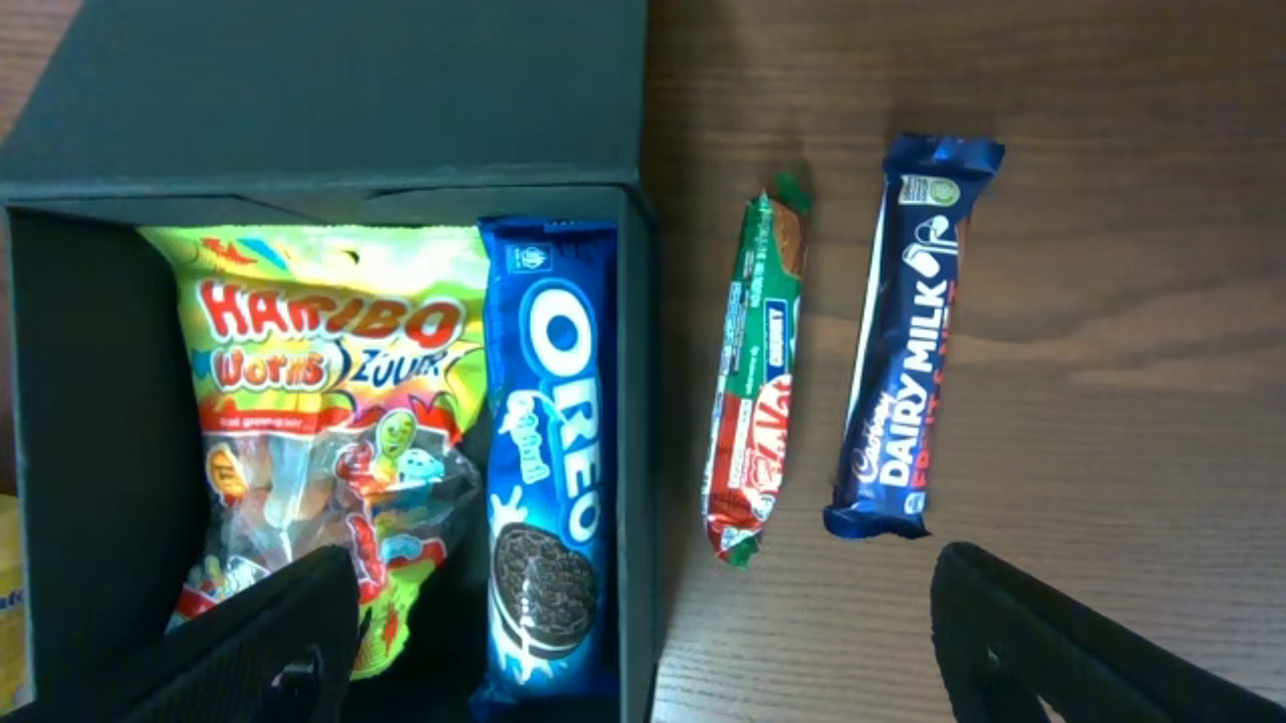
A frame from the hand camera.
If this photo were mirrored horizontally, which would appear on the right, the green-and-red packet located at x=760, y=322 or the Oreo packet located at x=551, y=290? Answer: The Oreo packet.
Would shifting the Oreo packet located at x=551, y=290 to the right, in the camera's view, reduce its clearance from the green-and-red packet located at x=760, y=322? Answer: Yes.
